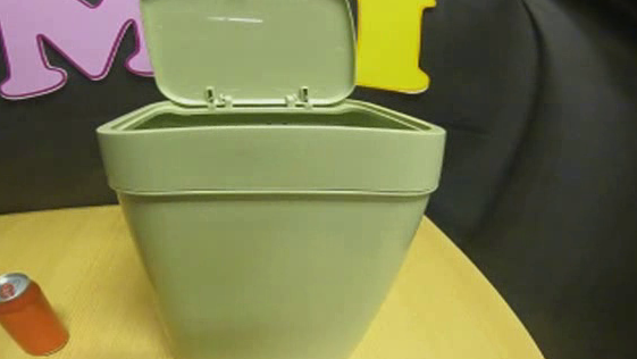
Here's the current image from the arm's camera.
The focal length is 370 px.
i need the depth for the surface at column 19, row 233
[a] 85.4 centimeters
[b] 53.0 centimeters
[b] 53.0 centimeters
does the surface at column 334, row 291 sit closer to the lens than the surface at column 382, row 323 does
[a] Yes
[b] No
[a] Yes
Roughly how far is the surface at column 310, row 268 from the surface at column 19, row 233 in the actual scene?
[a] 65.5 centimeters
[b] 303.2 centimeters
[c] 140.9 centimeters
[a] 65.5 centimeters
